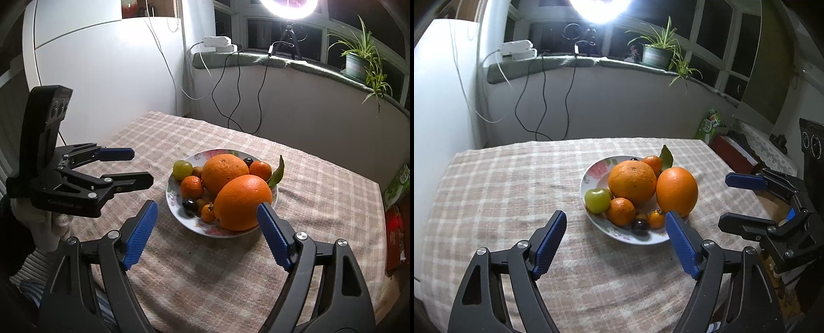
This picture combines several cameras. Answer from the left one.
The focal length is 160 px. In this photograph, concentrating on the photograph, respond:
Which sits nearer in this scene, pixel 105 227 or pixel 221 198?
pixel 221 198

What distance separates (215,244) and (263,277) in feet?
0.272

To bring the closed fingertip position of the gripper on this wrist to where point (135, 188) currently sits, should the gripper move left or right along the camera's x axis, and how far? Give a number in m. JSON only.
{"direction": "left", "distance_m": 0.069}

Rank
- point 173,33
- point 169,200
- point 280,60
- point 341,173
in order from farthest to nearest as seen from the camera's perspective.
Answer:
point 173,33, point 280,60, point 341,173, point 169,200

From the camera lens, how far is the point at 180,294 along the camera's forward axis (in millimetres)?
144

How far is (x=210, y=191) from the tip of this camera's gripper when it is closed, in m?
0.105

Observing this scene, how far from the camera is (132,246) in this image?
0.069 metres

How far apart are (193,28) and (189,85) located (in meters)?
0.320

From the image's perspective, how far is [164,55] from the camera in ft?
1.745

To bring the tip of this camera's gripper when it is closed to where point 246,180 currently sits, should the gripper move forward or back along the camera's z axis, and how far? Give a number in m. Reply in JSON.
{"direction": "forward", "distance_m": 0.052}

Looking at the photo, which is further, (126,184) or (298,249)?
(126,184)

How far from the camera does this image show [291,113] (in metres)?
0.539

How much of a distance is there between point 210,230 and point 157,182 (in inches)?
5.92

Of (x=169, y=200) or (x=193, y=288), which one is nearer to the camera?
(x=193, y=288)

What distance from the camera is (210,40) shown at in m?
0.537

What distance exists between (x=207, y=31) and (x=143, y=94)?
54.6 cm

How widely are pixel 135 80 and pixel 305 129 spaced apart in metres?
0.682

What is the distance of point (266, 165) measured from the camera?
0.231 metres

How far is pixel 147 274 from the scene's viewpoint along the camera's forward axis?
0.535 feet

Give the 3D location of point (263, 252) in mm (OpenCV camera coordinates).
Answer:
(79, 125, 181)

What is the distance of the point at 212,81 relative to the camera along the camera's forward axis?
631 millimetres

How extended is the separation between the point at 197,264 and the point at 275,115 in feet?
1.971

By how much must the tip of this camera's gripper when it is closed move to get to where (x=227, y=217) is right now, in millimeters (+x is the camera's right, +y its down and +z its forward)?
(22, 25, 38)

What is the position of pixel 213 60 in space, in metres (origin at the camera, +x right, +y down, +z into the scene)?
(0.031, -0.431, 0.569)

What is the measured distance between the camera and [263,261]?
0.170 metres

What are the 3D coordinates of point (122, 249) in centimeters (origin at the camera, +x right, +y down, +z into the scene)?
(-4.4, 4.6, 6.5)

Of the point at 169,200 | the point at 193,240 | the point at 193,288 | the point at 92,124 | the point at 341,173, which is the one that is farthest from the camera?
the point at 92,124
